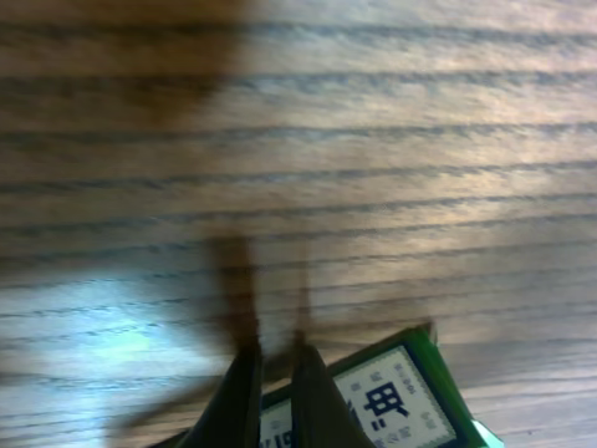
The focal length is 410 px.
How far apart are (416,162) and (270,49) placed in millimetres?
34

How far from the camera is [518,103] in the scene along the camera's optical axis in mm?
73

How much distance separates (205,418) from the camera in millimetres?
61

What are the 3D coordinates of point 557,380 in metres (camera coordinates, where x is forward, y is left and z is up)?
(0.156, -0.096, -0.058)

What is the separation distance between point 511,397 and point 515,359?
1.16 inches

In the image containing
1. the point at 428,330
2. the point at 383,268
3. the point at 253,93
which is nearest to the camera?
the point at 253,93

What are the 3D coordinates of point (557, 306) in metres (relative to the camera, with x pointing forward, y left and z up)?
(0.122, -0.075, -0.024)

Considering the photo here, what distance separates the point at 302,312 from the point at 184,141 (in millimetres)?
48

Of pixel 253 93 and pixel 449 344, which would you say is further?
pixel 449 344

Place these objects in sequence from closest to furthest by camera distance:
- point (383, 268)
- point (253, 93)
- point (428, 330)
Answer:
1. point (253, 93)
2. point (383, 268)
3. point (428, 330)

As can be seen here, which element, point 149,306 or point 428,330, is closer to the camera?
point 149,306

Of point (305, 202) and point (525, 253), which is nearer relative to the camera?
point (305, 202)

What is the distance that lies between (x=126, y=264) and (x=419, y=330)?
7.5 centimetres

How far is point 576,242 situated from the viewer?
0.104 meters

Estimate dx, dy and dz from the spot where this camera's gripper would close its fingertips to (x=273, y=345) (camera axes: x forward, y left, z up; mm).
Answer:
(0, -2, 5)

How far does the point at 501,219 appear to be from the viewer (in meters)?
0.091

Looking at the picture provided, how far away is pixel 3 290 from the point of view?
0.213 ft

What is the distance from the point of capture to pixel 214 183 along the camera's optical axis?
0.213ft

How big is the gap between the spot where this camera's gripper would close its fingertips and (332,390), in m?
0.027

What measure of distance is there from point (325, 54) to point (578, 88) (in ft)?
0.161

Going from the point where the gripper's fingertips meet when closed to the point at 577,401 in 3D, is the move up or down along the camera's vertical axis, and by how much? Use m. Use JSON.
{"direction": "down", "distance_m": 0.040}

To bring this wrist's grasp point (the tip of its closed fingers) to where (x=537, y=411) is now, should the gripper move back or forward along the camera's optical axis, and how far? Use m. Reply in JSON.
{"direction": "forward", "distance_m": 0.076}

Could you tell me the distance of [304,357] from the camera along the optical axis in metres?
0.087

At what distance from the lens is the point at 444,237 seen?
0.089 m

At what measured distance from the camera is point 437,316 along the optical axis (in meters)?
0.107

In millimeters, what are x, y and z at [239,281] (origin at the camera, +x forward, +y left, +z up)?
(79, 12, -11)

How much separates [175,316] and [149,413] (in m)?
0.036
